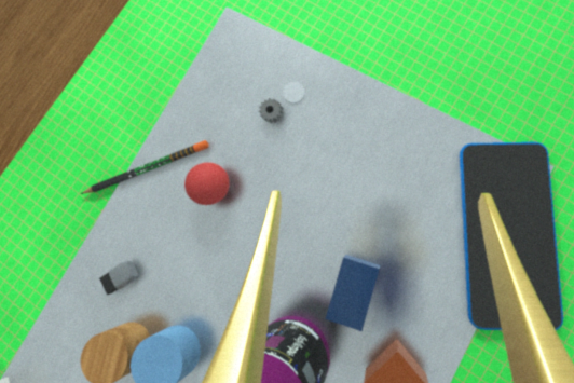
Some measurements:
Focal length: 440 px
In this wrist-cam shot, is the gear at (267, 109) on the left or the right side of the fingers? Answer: left
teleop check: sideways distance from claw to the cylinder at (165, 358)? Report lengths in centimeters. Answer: 16.0 left
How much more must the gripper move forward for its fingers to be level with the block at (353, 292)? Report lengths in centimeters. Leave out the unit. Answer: 8.1
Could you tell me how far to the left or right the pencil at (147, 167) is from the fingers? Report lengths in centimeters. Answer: 20.6 left
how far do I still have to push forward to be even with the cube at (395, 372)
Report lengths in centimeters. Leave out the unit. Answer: 2.7
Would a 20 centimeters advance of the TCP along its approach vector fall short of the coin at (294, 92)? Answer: yes
